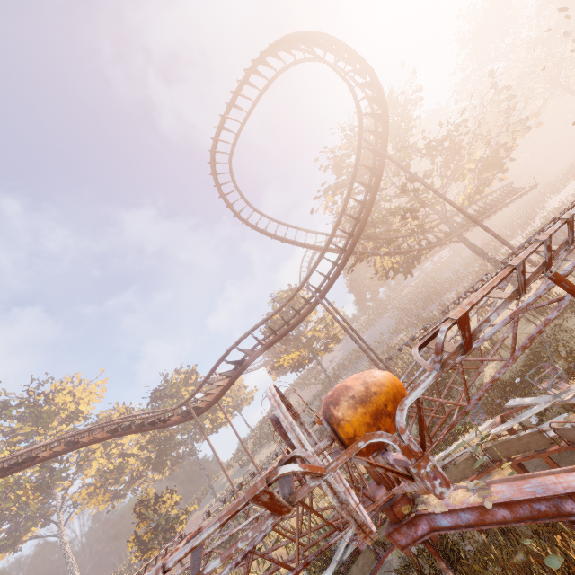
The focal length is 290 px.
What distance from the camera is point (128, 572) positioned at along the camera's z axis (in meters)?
40.6

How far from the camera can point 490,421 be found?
8812 mm

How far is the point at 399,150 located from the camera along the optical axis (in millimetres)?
17312

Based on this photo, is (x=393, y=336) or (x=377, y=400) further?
(x=393, y=336)

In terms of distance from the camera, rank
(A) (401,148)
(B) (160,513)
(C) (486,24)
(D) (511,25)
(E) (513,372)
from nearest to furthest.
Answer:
(E) (513,372), (A) (401,148), (B) (160,513), (C) (486,24), (D) (511,25)

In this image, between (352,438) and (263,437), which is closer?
(352,438)

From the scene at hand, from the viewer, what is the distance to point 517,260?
137 cm

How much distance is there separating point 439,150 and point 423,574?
2067 centimetres

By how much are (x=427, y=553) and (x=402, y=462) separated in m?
9.14

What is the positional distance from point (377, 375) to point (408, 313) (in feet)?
149

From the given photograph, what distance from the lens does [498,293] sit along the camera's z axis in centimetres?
152

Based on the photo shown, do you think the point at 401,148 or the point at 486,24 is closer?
the point at 401,148

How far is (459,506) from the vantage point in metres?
4.29

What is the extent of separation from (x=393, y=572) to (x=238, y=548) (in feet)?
32.7

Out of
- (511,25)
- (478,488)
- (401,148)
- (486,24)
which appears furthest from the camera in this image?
(511,25)

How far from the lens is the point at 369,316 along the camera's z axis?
241 ft

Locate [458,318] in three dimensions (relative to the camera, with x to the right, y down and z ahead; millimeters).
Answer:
(680, 123, 1143)

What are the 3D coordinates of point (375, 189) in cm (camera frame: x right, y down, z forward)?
(463, -515, 1505)

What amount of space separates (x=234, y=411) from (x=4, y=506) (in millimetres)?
35859

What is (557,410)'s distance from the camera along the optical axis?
802 centimetres

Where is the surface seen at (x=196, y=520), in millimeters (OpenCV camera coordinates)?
(-12935, 33071, 40781)

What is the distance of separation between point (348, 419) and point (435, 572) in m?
7.84

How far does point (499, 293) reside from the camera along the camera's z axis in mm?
1519
